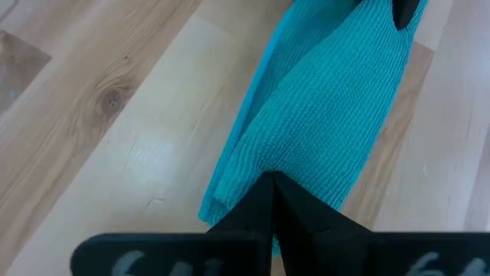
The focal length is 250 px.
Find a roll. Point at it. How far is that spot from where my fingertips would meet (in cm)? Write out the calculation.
Where the fingertips would meet: pixel (270, 184), depth ≈ 11.0 cm
Roll: pixel (253, 165), depth ≈ 10.0 cm
Ahead = object depth − fingertip depth = 10.0 − 11.0 = -1.0 cm
Right of the fingertips ≈ -0.8 cm
Down from the fingertips ≈ -0.9 cm
Straight-line distance = √(ahead² + right² + down²) = √((-1.0)² + (-0.8)² + (-0.9)²) = 1.6 cm
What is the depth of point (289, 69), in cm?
11.8
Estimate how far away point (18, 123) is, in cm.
11.0
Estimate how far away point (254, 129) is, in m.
0.102
